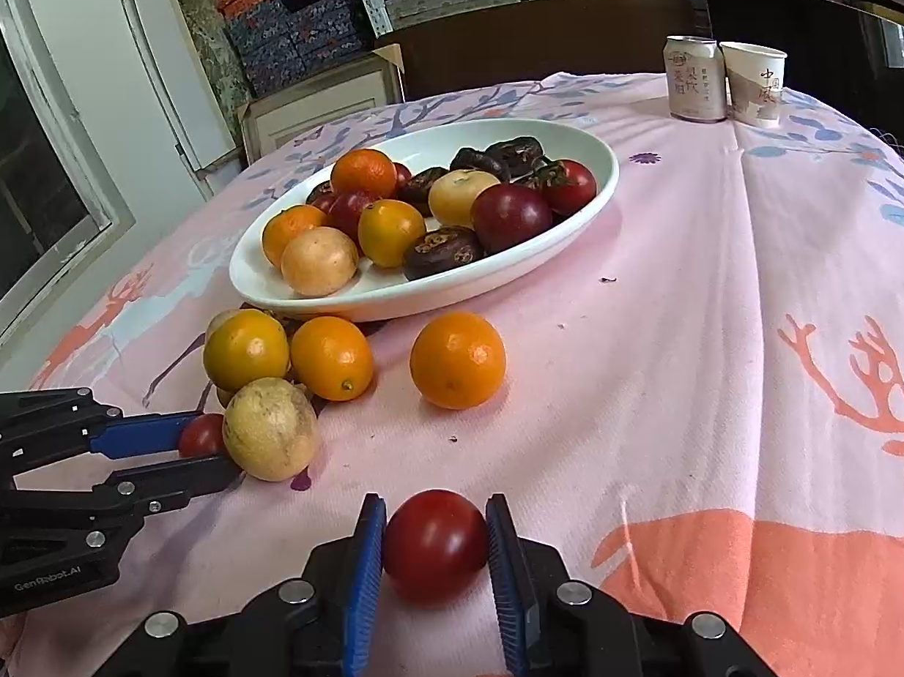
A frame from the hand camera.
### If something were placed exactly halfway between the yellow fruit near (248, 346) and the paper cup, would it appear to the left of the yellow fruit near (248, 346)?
no

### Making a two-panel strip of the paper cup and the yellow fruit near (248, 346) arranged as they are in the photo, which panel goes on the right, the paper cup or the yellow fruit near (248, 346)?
the paper cup

